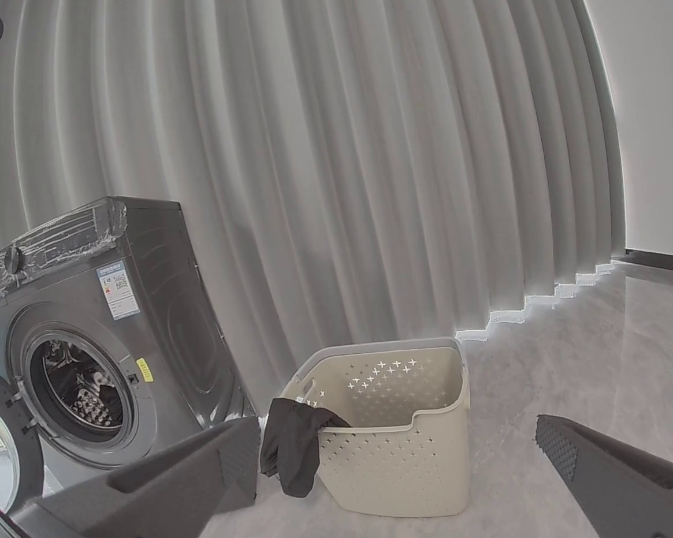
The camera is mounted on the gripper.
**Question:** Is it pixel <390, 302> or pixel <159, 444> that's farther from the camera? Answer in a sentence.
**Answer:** My answer is pixel <390, 302>.

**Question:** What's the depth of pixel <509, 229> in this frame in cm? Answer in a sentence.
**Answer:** The camera is 118.0 centimetres from pixel <509, 229>.

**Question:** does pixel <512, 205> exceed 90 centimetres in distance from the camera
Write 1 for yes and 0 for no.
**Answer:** 1

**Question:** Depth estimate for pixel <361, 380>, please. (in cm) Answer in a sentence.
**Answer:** It's roughly 76.3 centimetres from the lens.

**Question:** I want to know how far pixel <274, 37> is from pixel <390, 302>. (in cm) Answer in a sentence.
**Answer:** The distance is about 104.9 centimetres.

